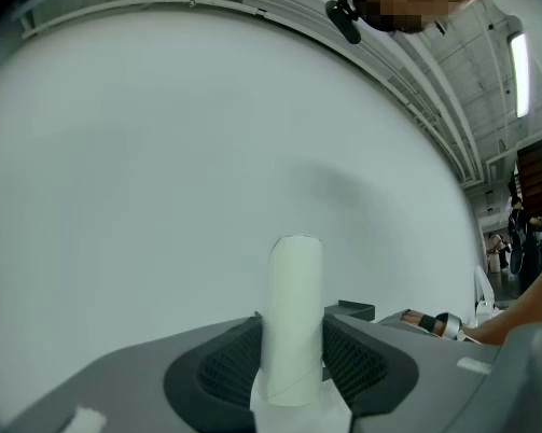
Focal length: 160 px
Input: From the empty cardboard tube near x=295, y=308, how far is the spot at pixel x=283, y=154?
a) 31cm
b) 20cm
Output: a
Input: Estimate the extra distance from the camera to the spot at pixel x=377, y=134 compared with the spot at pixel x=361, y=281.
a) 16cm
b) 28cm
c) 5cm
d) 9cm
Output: b
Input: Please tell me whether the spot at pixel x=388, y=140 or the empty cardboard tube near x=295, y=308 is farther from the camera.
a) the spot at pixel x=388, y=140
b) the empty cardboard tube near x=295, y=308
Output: a
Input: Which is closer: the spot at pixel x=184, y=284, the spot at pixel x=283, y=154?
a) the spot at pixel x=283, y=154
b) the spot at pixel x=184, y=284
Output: b
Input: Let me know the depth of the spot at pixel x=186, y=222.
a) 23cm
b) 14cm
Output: a
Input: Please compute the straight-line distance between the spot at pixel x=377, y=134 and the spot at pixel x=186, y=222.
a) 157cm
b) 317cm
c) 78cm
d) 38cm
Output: c
